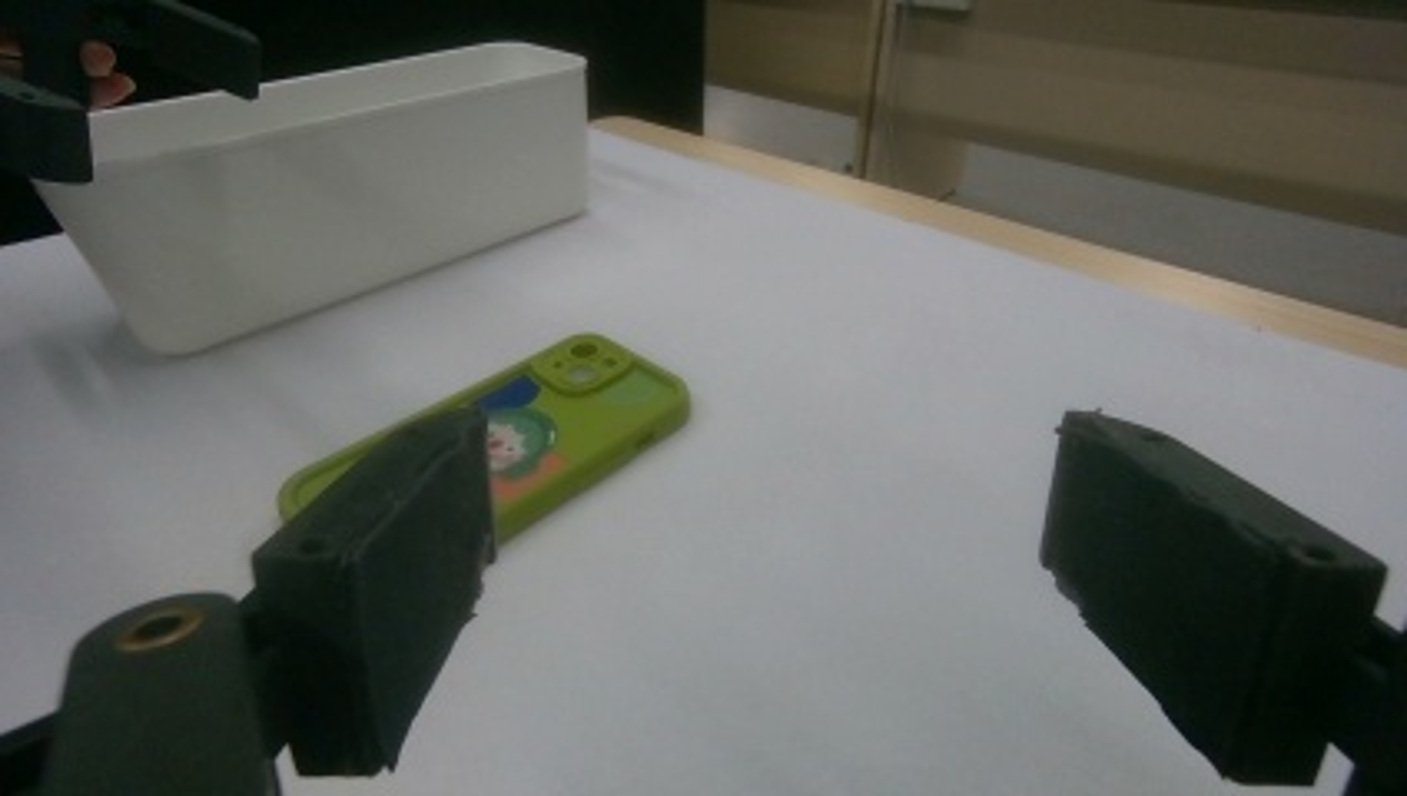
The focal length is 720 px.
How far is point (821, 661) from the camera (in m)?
0.22
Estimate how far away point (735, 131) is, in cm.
201.5
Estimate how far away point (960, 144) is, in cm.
171.1
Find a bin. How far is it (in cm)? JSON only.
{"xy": [333, 184], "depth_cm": 36.5}
